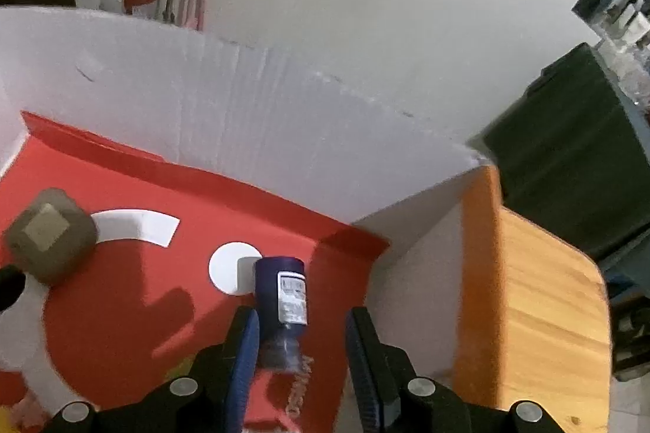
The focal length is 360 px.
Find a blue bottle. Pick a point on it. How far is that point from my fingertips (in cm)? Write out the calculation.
Where the fingertips would meet: at (301, 325), depth ~ 12.9 cm
Blue bottle: at (280, 276), depth ~ 17.7 cm
Ahead = object depth - fingertip depth = 17.7 - 12.9 = 4.8 cm
Right of the fingertips ~ -1.0 cm
Down from the fingertips ~ -1.2 cm
Distance = sqrt(ahead**2 + right**2 + down**2) = sqrt(4.8**2 + (-1.0)**2 + (-1.2)**2) = 5.0 cm
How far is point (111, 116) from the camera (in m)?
0.177
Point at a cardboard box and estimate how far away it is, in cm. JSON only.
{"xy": [189, 98], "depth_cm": 15.9}
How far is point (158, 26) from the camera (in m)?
0.131
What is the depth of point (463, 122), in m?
1.204
